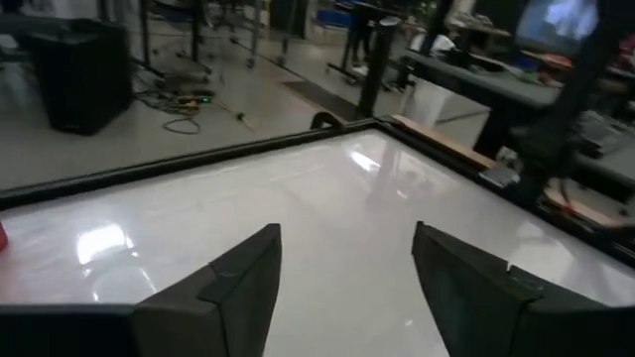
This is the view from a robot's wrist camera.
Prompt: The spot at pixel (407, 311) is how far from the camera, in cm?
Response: 35.9 centimetres

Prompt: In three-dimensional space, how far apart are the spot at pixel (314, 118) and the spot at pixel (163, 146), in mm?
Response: 1750 millimetres

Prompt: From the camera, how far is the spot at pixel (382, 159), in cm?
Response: 67.3 centimetres

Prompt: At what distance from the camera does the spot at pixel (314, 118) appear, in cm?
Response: 75.8 centimetres

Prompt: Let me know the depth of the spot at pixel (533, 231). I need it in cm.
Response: 55.8 centimetres

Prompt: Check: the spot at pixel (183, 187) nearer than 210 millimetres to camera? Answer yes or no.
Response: no

